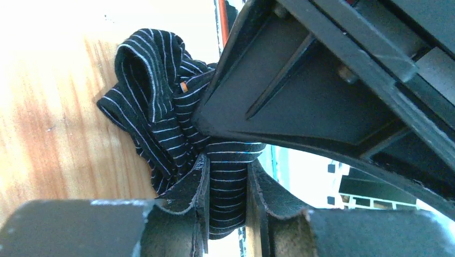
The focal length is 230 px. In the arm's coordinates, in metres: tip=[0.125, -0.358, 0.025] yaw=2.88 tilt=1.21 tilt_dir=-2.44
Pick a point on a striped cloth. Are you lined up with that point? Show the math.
Striped cloth: at (147, 105)
Going straight down, the gripper lands at: (202, 155)
Gap right in the image ≈ -0.054 m
Gap up in the image ≈ 0.030 m
Image right, in the arm's axes = (cos(yaw), sin(yaw)) = (cos(2.88), sin(2.88)) = (-0.966, 0.259)
Image up, in the arm's axes = (-sin(yaw), cos(yaw)) = (-0.259, -0.966)
Move = gap right · image right + gap up · image up = -0.054 · (-0.966, 0.259) + 0.030 · (-0.259, -0.966) = (0.044, -0.043) m
New position = tip + move = (0.125, -0.358) + (0.044, -0.043) = (0.169, -0.401) m
Distance to move = √(0.044² + (-0.043)²) = 0.062 m
Lined up (within 0.02 m)? 0.062 ≥ 0.02, so no
